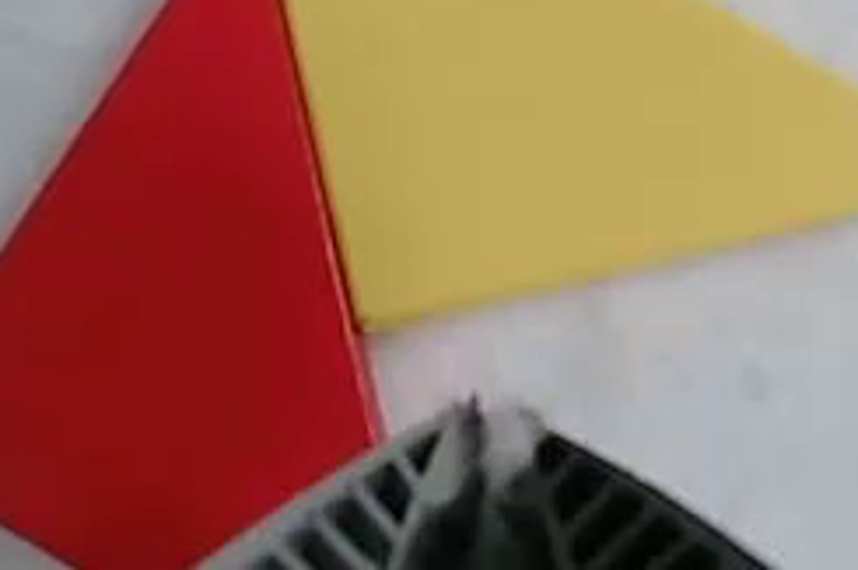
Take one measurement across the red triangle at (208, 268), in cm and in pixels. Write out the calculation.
Actual size ≈ 3.7 cm
Edges: (57, 168), (366, 373)
Size in pixels = √((366 − 57)² + (373 − 168)²) = 371 px
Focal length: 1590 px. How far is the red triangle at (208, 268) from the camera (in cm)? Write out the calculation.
Distance = focal length × actual size ÷ size in pixels = 1590 × 3.7 ÷ 371 = 15.9 cm
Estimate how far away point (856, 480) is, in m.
0.16
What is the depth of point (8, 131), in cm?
16.1
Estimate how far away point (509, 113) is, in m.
0.16
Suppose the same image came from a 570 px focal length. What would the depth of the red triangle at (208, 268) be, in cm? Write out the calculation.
Distance = focal length × actual size ÷ size in pixels = 570 × 3.7 ÷ 371 = 5.7 cm
